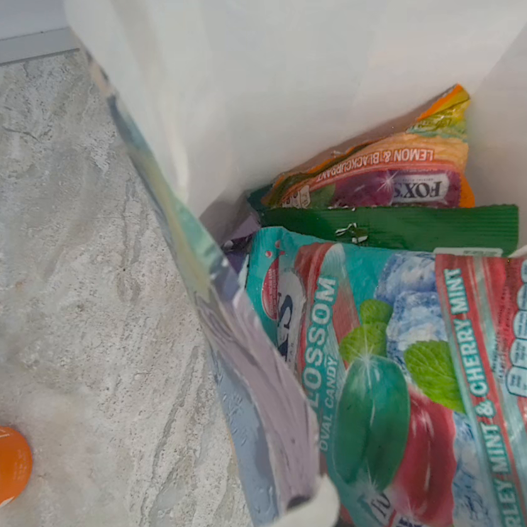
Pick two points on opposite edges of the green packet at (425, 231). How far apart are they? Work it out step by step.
True size ≈ 10.0 cm
Edges: (300, 233), (518, 230)
Size in the image = √((518 − 300)² + (233 − 230)²) = 218 px
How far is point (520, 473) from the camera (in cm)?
13.6
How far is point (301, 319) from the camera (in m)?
0.186
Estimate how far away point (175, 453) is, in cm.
31.5
